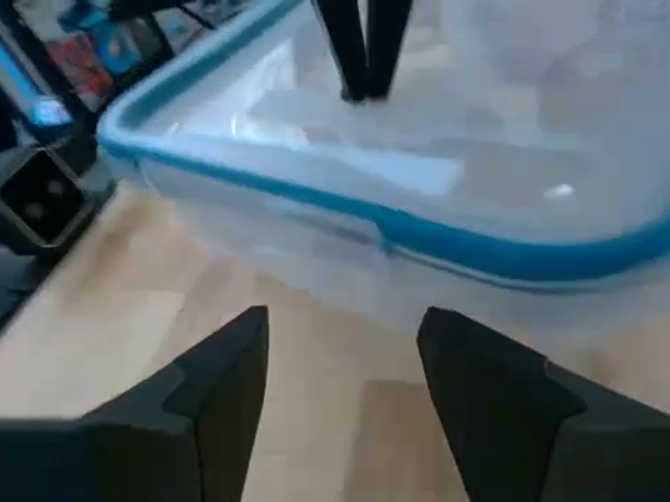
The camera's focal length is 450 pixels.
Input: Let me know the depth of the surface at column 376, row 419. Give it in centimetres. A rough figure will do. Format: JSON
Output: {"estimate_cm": 14}
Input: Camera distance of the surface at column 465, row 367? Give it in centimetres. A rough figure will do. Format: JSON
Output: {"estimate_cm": 8}
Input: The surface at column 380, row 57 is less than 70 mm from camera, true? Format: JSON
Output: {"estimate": false}
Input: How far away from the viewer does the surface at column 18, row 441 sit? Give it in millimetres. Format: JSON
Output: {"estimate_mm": 32}
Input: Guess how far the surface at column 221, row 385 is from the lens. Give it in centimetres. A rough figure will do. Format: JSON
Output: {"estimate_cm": 6}
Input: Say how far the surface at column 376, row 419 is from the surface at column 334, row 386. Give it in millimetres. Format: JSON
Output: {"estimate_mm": 19}
